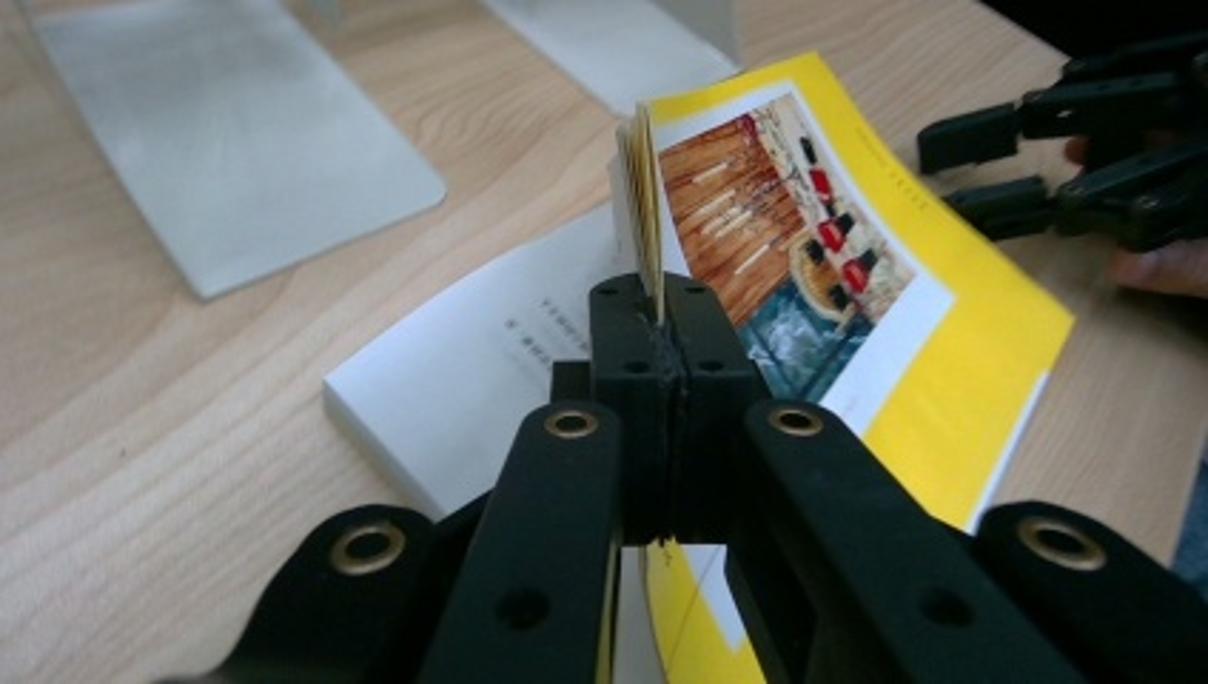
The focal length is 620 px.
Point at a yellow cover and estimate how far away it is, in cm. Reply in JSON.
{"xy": [958, 329], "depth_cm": 21.5}
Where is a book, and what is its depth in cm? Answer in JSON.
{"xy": [898, 329], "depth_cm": 20.5}
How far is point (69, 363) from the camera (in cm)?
15.2
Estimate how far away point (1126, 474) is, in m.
0.219
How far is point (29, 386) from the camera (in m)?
0.146
